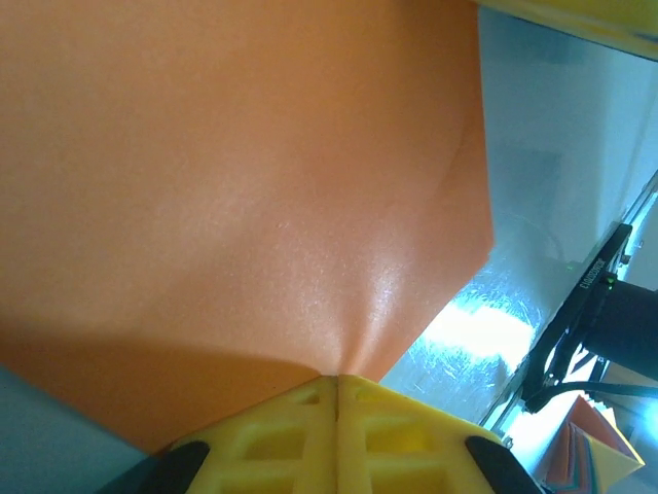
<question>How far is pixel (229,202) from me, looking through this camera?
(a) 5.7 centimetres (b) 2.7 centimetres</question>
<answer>a</answer>
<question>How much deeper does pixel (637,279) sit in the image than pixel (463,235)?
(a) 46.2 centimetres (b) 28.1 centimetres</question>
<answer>a</answer>
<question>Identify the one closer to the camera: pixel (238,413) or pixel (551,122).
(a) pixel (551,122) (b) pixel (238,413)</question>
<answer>b</answer>
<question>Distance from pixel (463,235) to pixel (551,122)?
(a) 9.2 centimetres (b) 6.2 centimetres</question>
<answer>b</answer>
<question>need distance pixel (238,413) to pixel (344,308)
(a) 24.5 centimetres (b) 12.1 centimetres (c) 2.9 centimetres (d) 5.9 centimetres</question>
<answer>c</answer>
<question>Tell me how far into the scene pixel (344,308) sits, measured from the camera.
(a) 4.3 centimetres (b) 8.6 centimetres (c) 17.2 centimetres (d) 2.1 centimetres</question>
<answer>b</answer>
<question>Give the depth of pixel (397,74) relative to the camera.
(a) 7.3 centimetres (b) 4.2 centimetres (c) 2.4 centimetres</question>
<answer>a</answer>
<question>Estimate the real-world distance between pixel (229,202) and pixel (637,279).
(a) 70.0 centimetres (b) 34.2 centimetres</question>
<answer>a</answer>
